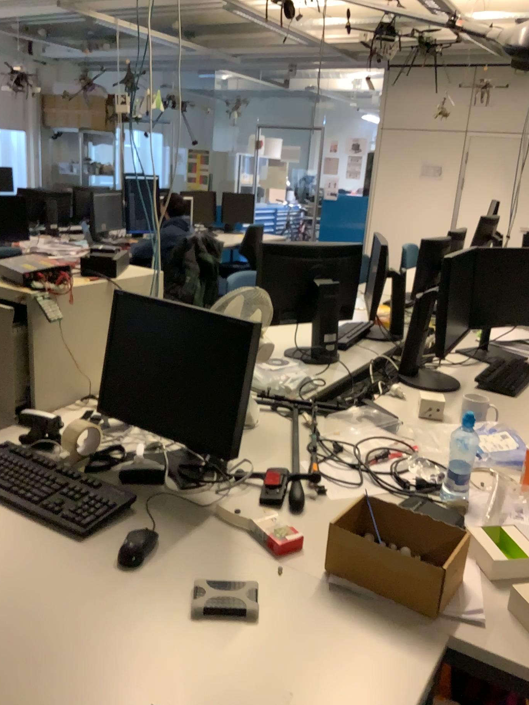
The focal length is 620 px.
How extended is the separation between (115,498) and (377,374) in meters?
1.38

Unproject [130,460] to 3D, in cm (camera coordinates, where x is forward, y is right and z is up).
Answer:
(162, -35, -28)

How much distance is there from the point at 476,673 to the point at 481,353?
181 cm

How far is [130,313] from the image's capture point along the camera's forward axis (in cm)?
161

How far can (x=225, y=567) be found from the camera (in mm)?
1237

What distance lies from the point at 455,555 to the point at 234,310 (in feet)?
2.90

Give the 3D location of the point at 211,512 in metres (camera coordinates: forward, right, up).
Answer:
(1.43, -0.12, -0.37)

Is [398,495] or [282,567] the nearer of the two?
[282,567]

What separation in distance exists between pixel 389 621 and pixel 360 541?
0.15 metres

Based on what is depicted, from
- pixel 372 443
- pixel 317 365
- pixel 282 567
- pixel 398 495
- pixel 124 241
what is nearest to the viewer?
pixel 282 567

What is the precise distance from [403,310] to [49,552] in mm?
2286

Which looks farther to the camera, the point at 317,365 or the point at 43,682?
the point at 317,365

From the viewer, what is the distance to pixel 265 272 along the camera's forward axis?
2.60m

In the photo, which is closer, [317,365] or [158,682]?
[158,682]

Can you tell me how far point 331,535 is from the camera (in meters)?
1.24

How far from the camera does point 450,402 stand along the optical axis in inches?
88.6

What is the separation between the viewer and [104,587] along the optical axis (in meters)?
1.15

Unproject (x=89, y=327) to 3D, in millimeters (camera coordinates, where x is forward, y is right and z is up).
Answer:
(2029, -574, 81)

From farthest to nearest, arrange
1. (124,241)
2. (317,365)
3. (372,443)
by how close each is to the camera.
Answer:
(317,365), (124,241), (372,443)

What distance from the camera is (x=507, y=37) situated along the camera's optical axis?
2377mm

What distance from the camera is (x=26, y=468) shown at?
1494 mm

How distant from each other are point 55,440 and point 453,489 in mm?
1064

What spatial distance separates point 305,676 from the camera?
38.7 inches
